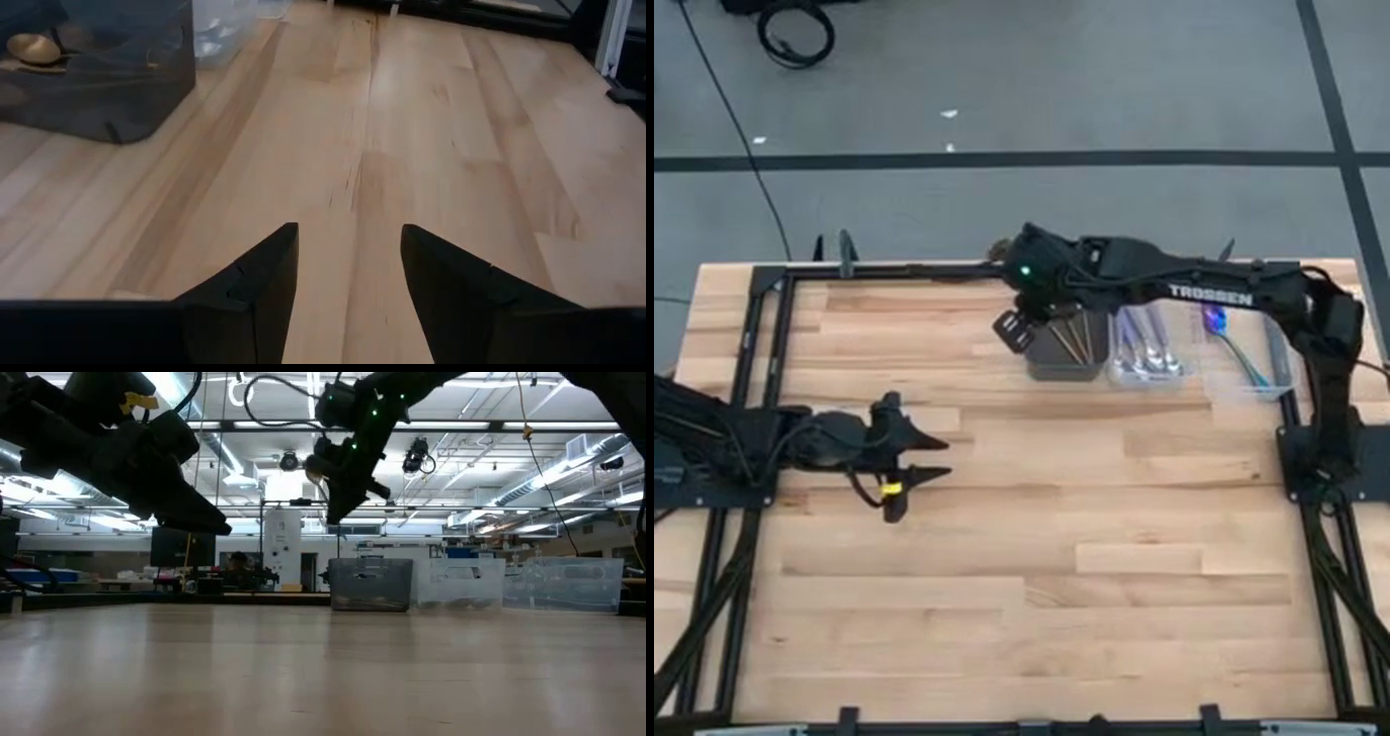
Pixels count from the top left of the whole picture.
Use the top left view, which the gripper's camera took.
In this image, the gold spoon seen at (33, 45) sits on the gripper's left.
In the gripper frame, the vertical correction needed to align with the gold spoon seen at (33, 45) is 0.075 m up.
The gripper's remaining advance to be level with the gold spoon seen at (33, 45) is 0.246 m.
